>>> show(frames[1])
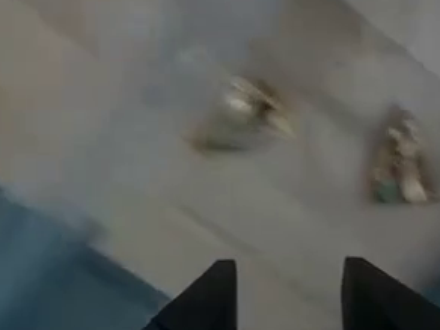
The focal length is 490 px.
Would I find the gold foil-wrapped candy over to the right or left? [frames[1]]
right
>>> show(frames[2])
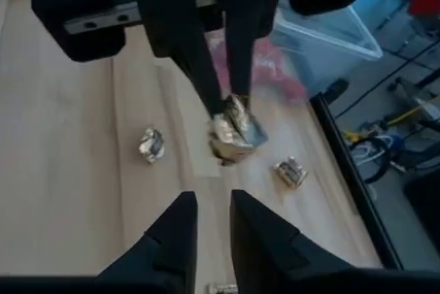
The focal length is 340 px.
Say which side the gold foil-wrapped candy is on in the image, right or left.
left
